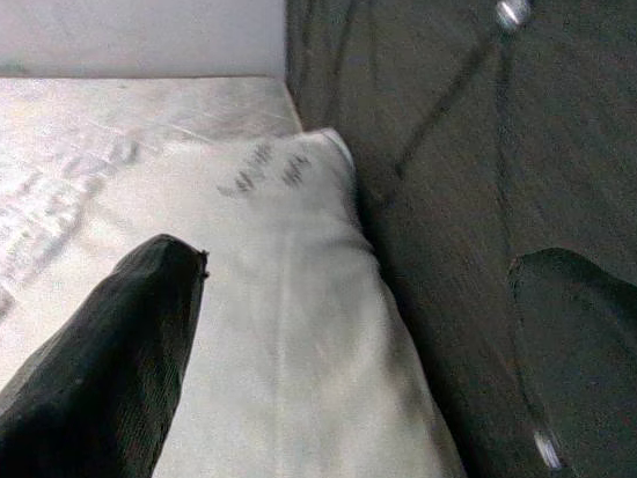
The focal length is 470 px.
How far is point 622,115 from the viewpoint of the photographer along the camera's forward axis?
178 mm

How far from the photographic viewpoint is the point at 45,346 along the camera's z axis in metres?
0.07

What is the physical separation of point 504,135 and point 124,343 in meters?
0.24

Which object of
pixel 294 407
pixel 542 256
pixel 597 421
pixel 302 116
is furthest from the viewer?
pixel 302 116

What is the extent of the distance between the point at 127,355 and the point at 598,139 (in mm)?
195

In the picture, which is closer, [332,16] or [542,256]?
[542,256]

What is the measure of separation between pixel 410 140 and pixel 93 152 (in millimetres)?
686

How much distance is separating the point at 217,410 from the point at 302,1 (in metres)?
0.87

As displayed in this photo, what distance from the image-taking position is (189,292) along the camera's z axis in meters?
0.09

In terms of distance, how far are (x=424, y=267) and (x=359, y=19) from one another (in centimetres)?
30.6

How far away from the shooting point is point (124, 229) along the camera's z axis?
0.38 metres

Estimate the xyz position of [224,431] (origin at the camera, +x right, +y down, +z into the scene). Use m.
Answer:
(-0.046, 0.093, 0.230)

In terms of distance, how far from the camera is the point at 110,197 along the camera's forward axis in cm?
43.9

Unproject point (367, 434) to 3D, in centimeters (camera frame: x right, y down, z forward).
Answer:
(2.4, 9.7, 23.5)

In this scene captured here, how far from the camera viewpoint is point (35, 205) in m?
0.71

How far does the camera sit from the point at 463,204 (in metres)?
0.31

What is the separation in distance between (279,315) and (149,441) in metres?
0.22

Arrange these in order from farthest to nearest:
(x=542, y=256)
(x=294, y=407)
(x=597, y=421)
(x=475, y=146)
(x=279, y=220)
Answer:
(x=279, y=220)
(x=475, y=146)
(x=294, y=407)
(x=542, y=256)
(x=597, y=421)

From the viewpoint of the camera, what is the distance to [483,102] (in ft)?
0.91

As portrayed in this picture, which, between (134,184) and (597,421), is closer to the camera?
(597,421)

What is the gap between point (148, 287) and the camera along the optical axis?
7.6cm

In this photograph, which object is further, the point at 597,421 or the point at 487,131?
the point at 487,131

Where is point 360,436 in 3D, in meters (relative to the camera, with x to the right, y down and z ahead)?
(0.021, 0.098, 0.234)
